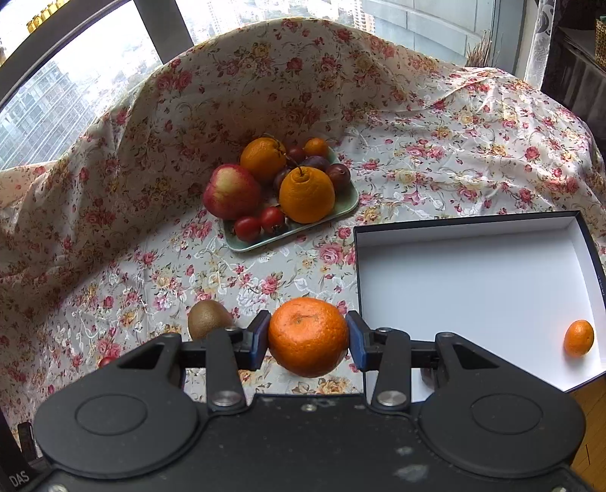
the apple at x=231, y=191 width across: 7.1 centimetres
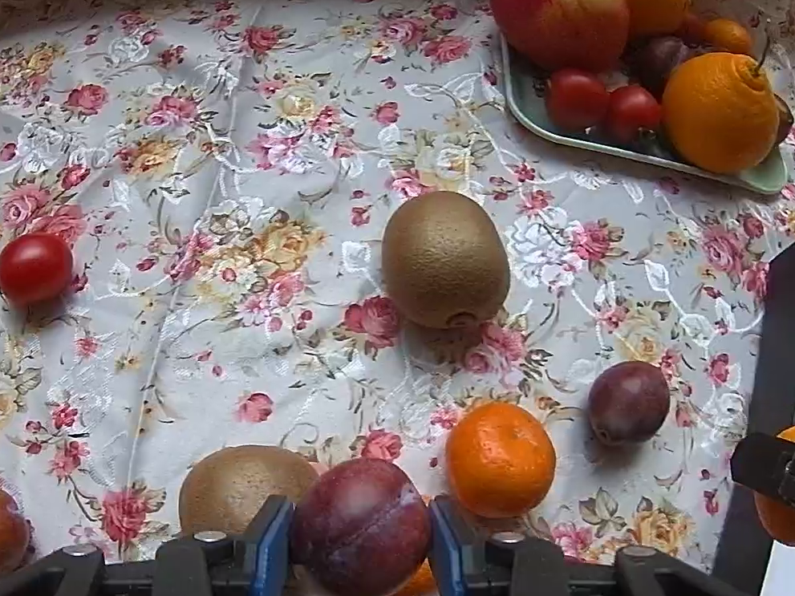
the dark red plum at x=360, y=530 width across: 3.2 centimetres
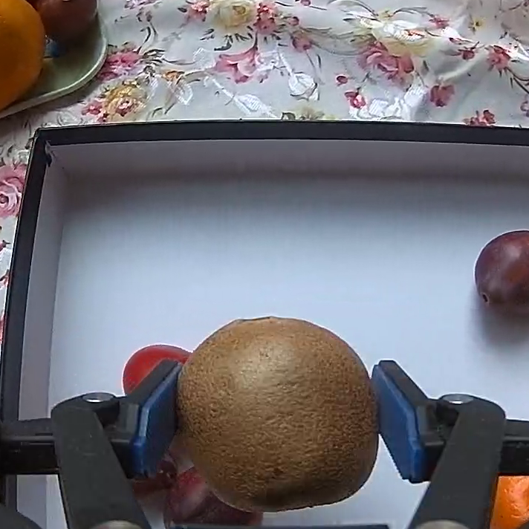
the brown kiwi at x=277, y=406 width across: 4.8 centimetres
